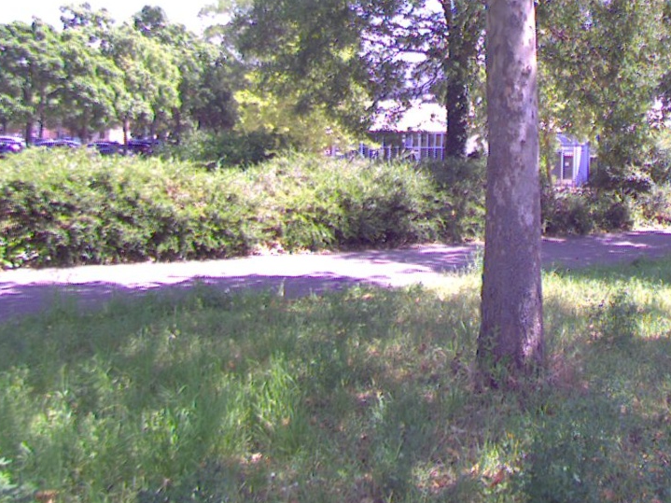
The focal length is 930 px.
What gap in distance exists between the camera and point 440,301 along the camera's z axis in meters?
8.39

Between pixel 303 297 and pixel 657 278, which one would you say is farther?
pixel 657 278

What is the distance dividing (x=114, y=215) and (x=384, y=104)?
1331cm

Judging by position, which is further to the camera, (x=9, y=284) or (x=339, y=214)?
(x=339, y=214)

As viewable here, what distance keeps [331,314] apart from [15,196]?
528cm

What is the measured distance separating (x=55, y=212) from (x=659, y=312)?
7274 mm

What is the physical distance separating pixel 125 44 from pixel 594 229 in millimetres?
54077

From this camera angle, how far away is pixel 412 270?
450 inches

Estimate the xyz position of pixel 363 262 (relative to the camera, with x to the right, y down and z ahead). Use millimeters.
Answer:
(393, 138, 12061)

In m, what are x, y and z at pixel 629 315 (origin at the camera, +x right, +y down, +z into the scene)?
(2.38, 0.51, 7.33)

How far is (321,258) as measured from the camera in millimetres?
12537

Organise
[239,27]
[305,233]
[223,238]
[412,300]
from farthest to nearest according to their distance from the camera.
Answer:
1. [239,27]
2. [305,233]
3. [223,238]
4. [412,300]

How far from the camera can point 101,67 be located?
57836mm

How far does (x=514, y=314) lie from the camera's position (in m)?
8.00

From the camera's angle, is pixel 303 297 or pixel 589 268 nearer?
pixel 303 297

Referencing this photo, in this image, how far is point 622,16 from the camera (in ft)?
52.5

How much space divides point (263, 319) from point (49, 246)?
15.2ft

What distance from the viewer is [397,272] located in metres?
11.1

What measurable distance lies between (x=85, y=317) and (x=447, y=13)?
553 inches

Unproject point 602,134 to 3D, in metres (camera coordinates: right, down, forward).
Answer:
(5.06, -2.11, 16.98)

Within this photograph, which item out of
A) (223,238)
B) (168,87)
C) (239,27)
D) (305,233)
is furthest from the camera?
(168,87)

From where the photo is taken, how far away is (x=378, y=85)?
20.5m

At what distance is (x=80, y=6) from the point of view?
216 ft
